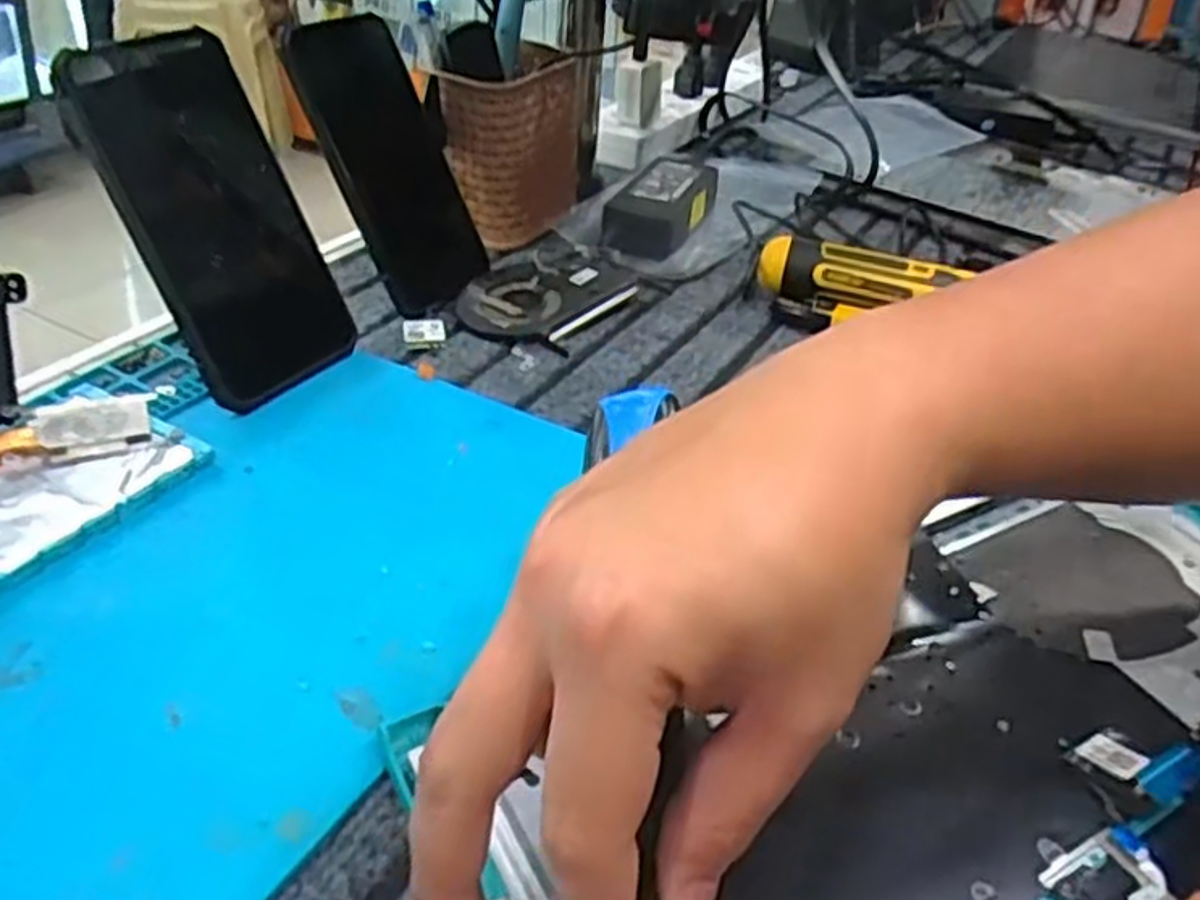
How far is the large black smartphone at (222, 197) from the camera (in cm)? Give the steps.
Opposite edges: (117, 42), (298, 386)
Real span parallel to the image plane: about 17.6 cm
Span in the image = sqrt((298 - 117)^2 + (386 - 42)^2) = 389 px
Focal length: about 1000 px
Distance from the camera = focal length * real span / span in the image = 1000 * 17.6 / 389 = 45.2 cm
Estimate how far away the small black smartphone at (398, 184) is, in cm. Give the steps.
Opposite edges: (317, 21), (445, 308)
Real span parallel to the image plane: about 17.4 cm
Span in the image = sqrt((445 - 317)^2 + (308 - 21)^2) = 314 px
Distance from the camera = focal length * real span / span in the image = 1000 * 17.4 / 314 = 55.4 cm
